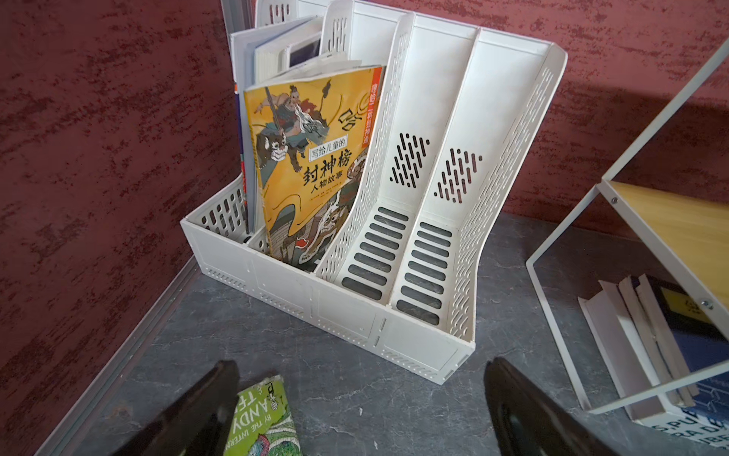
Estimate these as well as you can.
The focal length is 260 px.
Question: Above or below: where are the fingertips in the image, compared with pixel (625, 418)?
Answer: Above

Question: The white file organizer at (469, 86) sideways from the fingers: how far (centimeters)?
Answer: 13.8 cm to the right

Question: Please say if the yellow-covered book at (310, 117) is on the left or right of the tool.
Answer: Left

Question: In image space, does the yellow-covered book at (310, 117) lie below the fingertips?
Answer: No

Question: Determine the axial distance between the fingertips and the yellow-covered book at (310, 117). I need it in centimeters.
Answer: Approx. 18.6 cm

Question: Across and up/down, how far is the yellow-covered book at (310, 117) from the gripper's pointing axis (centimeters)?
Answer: 4.7 cm to the left, 6.5 cm up

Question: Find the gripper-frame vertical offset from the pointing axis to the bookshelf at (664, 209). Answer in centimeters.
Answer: 2.6 cm down

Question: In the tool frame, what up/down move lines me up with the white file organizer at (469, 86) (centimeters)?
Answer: 9.0 cm up

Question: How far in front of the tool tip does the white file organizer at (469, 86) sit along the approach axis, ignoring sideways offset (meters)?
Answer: Approx. 0.306 m

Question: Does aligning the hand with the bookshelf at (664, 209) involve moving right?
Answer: Yes

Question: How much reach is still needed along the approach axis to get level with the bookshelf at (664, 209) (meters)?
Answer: Approx. 0.201 m

